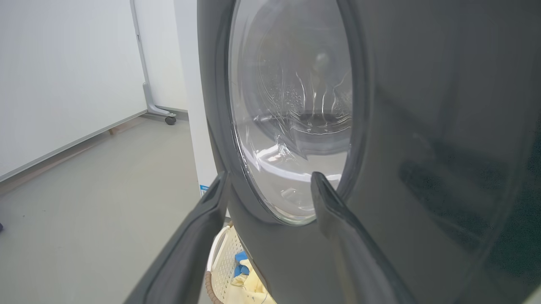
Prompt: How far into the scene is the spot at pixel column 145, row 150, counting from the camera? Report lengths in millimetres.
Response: Estimated at 1009 millimetres.

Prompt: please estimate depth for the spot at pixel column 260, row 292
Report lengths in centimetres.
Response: The spot at pixel column 260, row 292 sits about 43 centimetres away.

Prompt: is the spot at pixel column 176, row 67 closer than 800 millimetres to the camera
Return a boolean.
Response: False

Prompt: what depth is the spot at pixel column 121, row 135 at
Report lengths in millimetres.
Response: Around 1136 millimetres.

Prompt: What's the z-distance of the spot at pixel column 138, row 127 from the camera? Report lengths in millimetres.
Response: I'd say 1236 millimetres.

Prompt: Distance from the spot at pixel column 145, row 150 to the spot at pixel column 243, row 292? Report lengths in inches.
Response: It comes to 33 inches.

